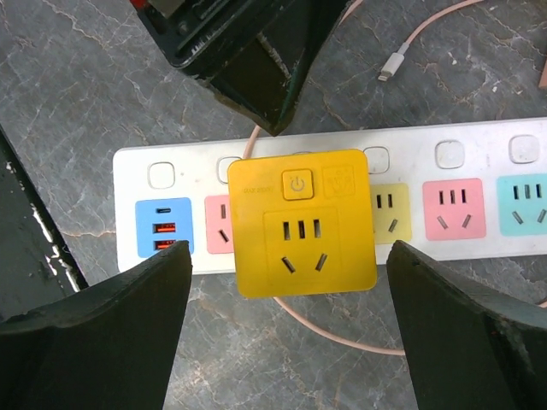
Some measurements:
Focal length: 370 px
If you push the blue cube socket at pixel [165, 226] sideways from its right side, as seen from the camera, does it move toward the gripper or away from the gripper? Format: JSON
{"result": "away from the gripper"}
If a robot asked for the rightmost of the blue cube socket at pixel [165, 226] and the yellow cube socket at pixel [298, 194] picked the blue cube socket at pixel [165, 226], did it make a mistake? Format: JSON
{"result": "yes"}
